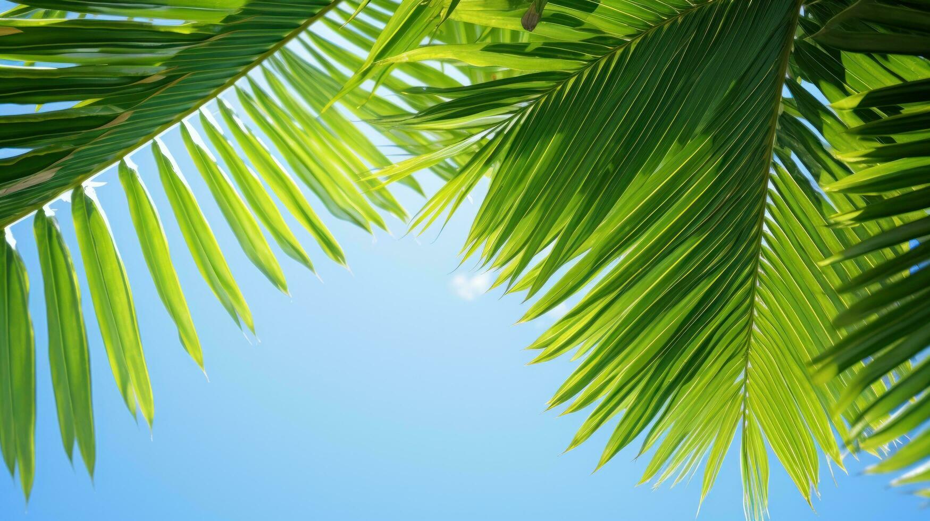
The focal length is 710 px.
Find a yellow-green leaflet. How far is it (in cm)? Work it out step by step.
Pixel: (66, 338)
Edge pixels: (48, 210), (90, 475)
Size in pixels = sqrt((90 - 48)^2 + (475 - 210)^2) = 268 px
Physical size ≈ 40.0 cm
Distance from the camera = focal length * physical size / size in pixels = 710 * 40.0 / 268 = 106.0 cm
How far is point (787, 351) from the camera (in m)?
0.98
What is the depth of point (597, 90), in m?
0.92
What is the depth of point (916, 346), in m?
0.52
